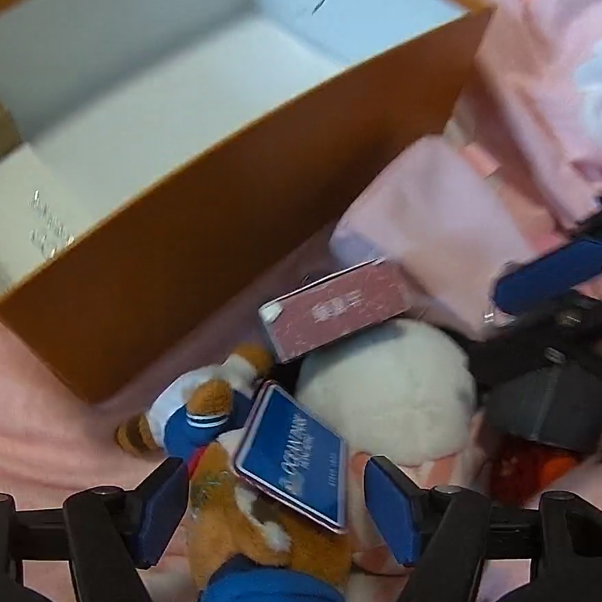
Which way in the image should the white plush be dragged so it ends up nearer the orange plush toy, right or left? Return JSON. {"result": "left"}
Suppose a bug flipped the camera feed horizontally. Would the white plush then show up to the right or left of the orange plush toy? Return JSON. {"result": "left"}
